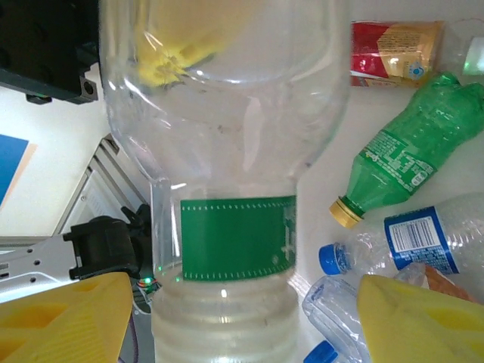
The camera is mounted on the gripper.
fingers closest to the red-labelled bottle at (393, 49) or the green bottle at (412, 147): the green bottle
